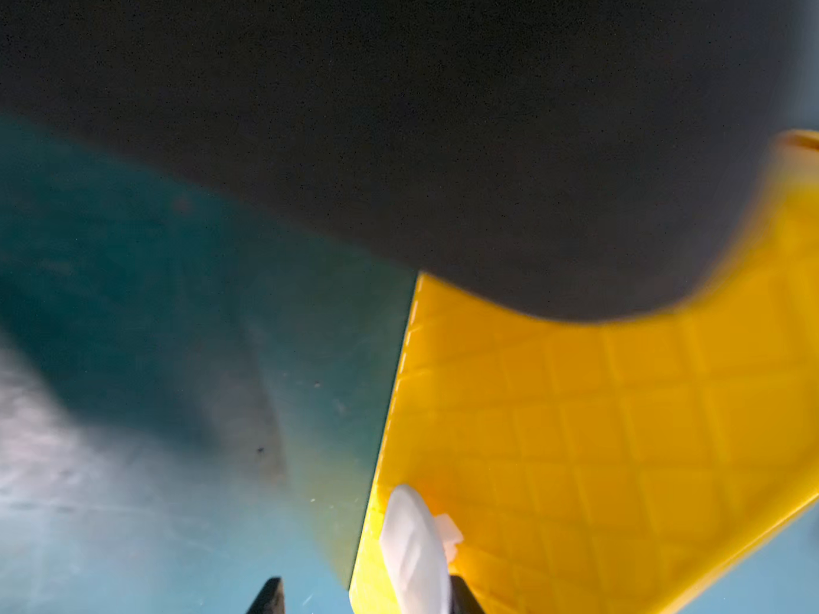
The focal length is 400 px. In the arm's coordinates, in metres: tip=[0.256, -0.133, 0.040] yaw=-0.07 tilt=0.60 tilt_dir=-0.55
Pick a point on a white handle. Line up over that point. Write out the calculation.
White handle: at (413, 574)
Where the gripper would land: (311, 477)
Error right in the image ≈ 0.011 m
Error up in the image ≈ 0.000 m
Image right, in the arm's axes = (cos(yaw), sin(yaw)) = (cos(-0.07), sin(-0.07)) = (0.998, -0.070)
Image up, in the arm's axes = (-sin(yaw), cos(yaw)) = (0.070, 0.998)
Move = error right × image right + error up × image up = 0.011 × (0.998, -0.070) + 0.000 × (0.070, 0.998) = (0.011, -0.001) m
Goal = tip + move = (0.256, -0.133) + (0.011, -0.001) = (0.267, -0.134) m
Length of the move = √(0.011² + (-0.001)²) = 0.011 m
Lined up before moving (within 0.02 m)? 0.011 < 0.02, so yes
